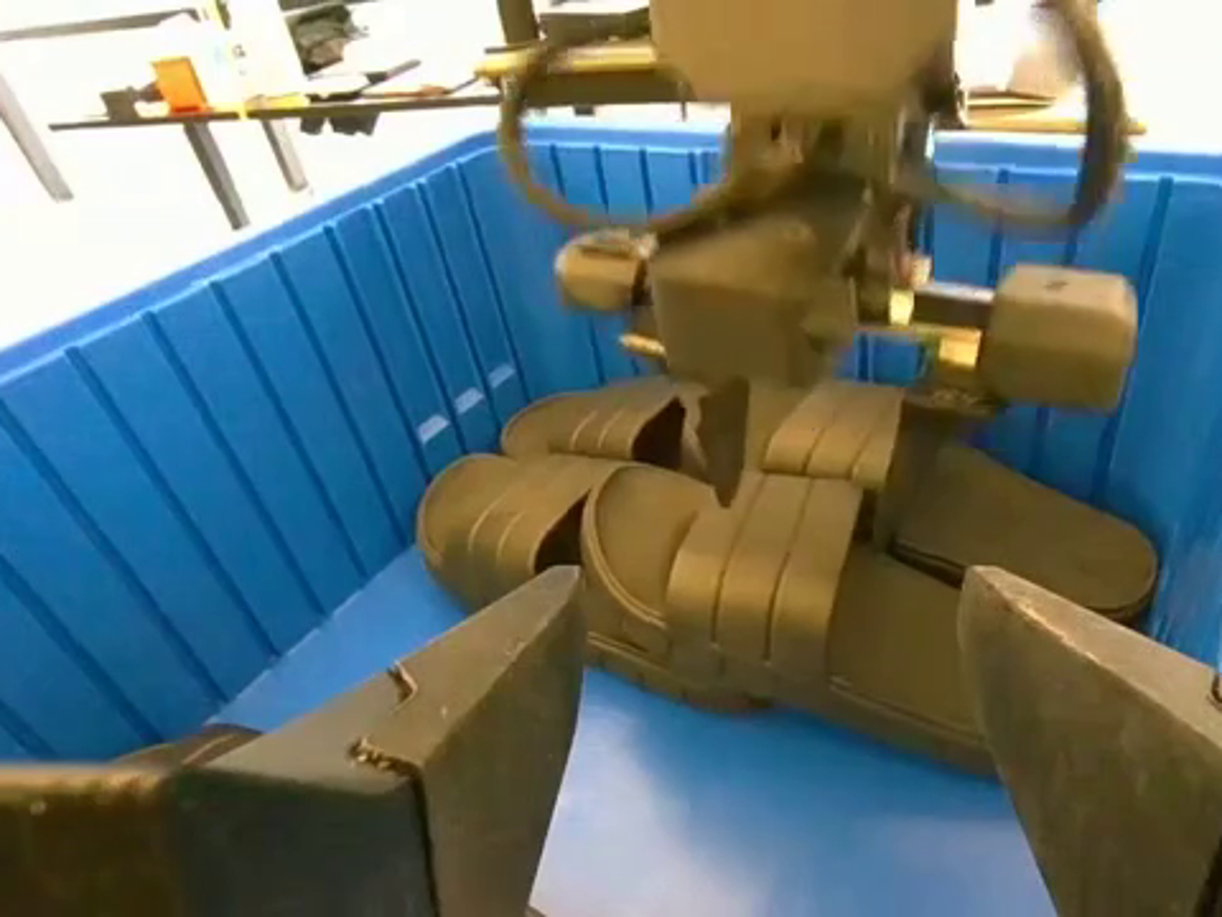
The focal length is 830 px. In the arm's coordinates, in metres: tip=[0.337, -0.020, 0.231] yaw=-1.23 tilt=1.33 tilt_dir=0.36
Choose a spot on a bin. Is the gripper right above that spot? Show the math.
Bin: at (148, 482)
Where the gripper would land: below the picture
Offset right in the picture ≈ -0.253 m
Offset up in the picture ≈ 0.204 m
Picture right, in the arm's axes = (cos(yaw), sin(yaw)) = (cos(-1.23), sin(-1.23)) = (0.334, -0.942)
Picture up, in the arm's axes = (-sin(yaw), cos(yaw)) = (0.942, 0.334)
Move = offset right × picture right + offset up × picture up = -0.253 × (0.334, -0.942) + 0.204 × (0.942, 0.334) = (0.108, 0.306) m
Target = tip + move = (0.337, -0.020) + (0.108, 0.306) = (0.445, 0.286) m
Length of the move = √(0.108² + 0.306²) = 0.324 m
Lined up (within 0.02 m)? 0.324 ≥ 0.02, so no
